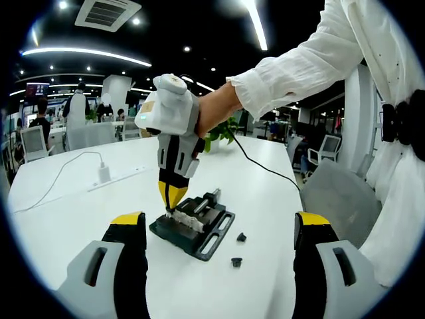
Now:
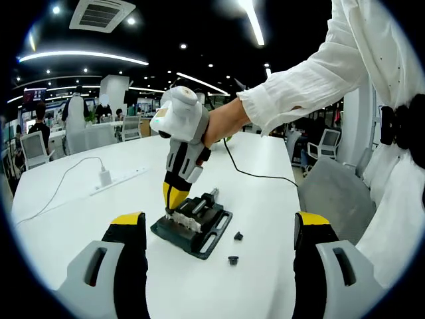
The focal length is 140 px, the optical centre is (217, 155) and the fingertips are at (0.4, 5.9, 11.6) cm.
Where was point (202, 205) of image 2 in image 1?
[204, 205]
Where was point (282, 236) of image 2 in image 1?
[283, 238]
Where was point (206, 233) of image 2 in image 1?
[208, 233]
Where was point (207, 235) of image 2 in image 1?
[209, 236]
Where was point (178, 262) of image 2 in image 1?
[178, 262]
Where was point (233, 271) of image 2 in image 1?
[236, 273]
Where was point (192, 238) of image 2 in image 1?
[193, 238]
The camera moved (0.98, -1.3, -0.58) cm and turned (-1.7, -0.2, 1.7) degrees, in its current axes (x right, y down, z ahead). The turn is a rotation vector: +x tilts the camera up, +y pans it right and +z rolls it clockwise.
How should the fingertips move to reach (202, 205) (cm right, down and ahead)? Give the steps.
In image 1: (204, 205)
Lens distortion: small
Without the rotation = (204, 205) rotated by (1.7, 0.2, -1.7) degrees = (206, 201)
Parallax in x = 206 − 202 = 4 px, too small to triangulate
Estimated depth ≈ 30.6 cm
Right of the camera ≈ -3.3 cm
Down from the camera ≈ 11.6 cm
From the fingertips = (right, down, depth) − fingertips = (-3.3, 11.6, 30.6) − (0.4, 5.9, 11.6) = (-3.7, 5.7, 19.0) cm
Between the fingers? no
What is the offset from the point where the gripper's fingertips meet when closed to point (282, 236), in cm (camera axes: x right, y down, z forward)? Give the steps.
In image 1: (283, 238)
Lens distortion: too large to triangulate
Estimated depth ≈ 25.3 cm
Right of the camera ≈ 14.8 cm
Down from the camera ≈ 18.5 cm
From the fingertips = (right, down, depth) − fingertips = (14.8, 18.5, 25.3) − (0.4, 5.9, 11.6) = (14.4, 12.6, 13.7) cm
Between the fingers? no
